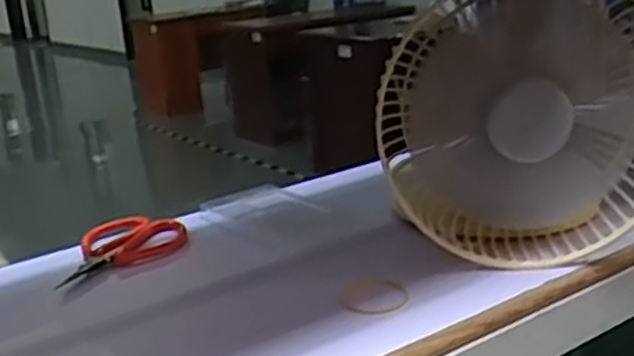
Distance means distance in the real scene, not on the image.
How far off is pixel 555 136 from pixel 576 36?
3.28 inches

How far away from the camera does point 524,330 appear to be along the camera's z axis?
0.512 metres

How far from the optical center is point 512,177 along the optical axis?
0.564 metres

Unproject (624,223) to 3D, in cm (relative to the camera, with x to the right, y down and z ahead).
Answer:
(20.3, 3.0, 53.1)

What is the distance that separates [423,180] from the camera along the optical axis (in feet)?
1.849

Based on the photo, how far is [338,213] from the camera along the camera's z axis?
0.629 metres

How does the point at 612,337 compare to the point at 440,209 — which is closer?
the point at 440,209

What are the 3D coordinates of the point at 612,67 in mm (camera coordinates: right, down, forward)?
(195, -73, 532)

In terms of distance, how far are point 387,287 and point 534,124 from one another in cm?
14.0

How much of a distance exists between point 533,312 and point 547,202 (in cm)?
8.7

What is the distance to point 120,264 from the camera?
1.950ft

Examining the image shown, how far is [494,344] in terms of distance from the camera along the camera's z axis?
0.496 metres

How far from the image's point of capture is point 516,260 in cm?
54.6

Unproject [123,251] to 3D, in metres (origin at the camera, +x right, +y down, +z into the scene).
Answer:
(-0.145, 0.055, 0.608)

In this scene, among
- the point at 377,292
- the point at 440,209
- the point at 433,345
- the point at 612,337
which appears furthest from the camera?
the point at 612,337

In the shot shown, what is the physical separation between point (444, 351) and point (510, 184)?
5.91 inches

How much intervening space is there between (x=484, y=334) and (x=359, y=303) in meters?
0.079

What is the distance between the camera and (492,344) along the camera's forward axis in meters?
0.496

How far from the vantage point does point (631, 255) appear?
55.9 cm

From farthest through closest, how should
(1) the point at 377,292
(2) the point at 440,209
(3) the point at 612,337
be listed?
(3) the point at 612,337, (2) the point at 440,209, (1) the point at 377,292

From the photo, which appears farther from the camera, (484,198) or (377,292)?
(484,198)

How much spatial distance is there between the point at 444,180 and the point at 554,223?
0.273 feet

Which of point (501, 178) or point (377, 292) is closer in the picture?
point (377, 292)
